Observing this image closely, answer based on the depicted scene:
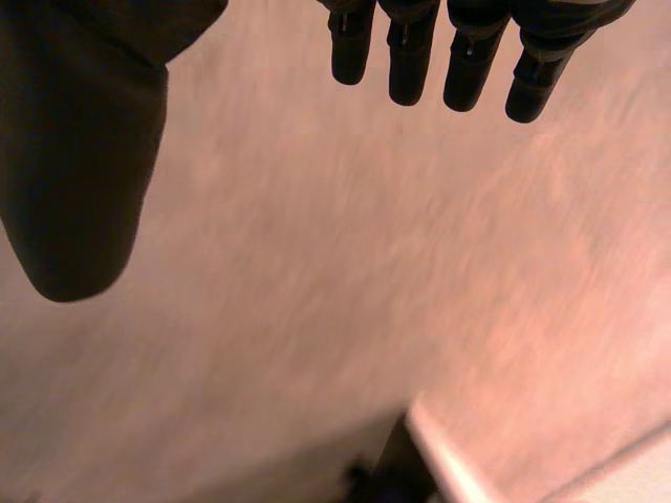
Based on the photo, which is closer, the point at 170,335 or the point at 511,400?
the point at 170,335

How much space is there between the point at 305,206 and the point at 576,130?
556 millimetres

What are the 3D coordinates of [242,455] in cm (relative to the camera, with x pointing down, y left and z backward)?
(50.4, 21.7, -99.8)

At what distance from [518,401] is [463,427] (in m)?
0.18

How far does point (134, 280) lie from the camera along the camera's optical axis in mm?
705

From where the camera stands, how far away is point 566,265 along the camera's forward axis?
0.99m

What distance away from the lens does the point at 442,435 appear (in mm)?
1189

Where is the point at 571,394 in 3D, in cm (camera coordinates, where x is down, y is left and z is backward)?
(45.7, -74.8, -127.7)

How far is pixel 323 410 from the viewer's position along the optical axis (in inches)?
39.44

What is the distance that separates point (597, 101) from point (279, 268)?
68.8 cm

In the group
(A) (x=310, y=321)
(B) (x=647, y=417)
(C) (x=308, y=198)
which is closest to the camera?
(C) (x=308, y=198)

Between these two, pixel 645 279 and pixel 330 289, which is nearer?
pixel 330 289

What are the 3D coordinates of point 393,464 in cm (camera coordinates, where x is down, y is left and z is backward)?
(60.3, -17.2, -114.2)

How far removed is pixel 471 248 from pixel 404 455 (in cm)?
62.0

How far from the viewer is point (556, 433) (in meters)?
1.37

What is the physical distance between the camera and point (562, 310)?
1064 millimetres

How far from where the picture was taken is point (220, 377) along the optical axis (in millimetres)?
861

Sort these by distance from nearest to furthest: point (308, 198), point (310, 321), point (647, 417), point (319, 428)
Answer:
point (308, 198)
point (310, 321)
point (319, 428)
point (647, 417)

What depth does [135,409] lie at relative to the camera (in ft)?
2.75

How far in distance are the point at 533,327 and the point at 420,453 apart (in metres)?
0.43

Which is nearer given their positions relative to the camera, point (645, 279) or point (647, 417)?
point (645, 279)

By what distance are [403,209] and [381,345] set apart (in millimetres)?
338

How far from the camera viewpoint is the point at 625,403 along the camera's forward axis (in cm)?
139.3
